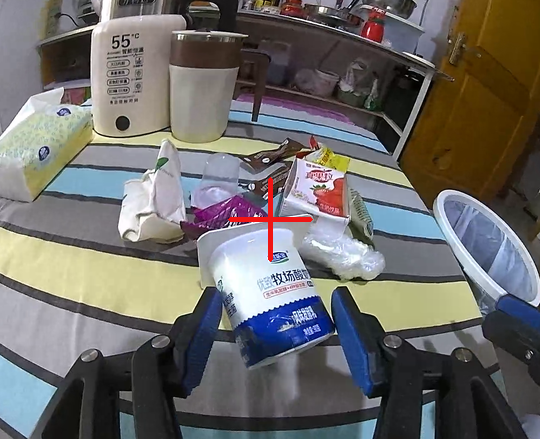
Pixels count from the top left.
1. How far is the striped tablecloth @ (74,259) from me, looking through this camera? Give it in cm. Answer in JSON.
{"value_cm": 14.5}
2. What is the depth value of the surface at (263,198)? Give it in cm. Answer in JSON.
{"value_cm": 22.7}
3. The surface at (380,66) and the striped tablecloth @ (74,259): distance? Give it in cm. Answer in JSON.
{"value_cm": 144.7}
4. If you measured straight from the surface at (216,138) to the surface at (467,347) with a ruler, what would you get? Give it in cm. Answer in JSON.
{"value_cm": 35.5}
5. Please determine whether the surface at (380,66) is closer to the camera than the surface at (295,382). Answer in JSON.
{"value": false}
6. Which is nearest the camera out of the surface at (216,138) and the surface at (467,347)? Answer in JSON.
{"value": "surface at (467,347)"}
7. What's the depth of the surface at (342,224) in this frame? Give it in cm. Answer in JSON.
{"value_cm": 18.1}
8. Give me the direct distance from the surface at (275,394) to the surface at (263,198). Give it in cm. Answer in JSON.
{"value_cm": 16.0}
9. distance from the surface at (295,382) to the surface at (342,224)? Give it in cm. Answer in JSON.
{"value_cm": 11.4}
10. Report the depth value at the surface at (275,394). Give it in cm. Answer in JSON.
{"value_cm": 11.3}
